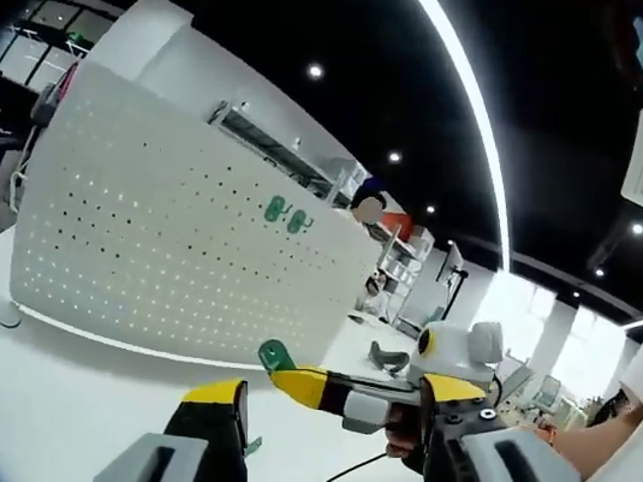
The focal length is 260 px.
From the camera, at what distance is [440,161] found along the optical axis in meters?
3.163

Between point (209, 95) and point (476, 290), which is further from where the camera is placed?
point (476, 290)

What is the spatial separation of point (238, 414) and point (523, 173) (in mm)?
3341

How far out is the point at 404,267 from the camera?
437.2 centimetres

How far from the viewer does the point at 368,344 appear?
1.140m

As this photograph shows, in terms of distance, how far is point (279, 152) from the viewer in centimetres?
263.2

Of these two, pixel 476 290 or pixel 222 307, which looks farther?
pixel 476 290

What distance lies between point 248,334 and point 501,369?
17.833 feet

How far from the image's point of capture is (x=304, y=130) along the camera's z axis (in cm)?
311.7

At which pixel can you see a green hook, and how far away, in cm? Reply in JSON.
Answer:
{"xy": [274, 356], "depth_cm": 19.3}

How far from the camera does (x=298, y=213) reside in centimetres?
44.4

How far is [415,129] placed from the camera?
2.828m

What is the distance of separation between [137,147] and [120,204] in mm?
79

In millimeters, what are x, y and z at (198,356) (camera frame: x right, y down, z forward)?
(-228, 207, 393)

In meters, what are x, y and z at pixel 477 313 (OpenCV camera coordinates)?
(3.364, 1.494, 4.556)

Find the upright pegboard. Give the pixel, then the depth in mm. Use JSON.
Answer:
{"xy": [167, 232], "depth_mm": 315}

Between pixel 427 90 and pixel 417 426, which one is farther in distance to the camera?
pixel 427 90

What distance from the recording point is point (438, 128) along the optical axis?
257.3cm

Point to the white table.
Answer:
(47, 364)

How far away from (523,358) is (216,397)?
581.4 centimetres
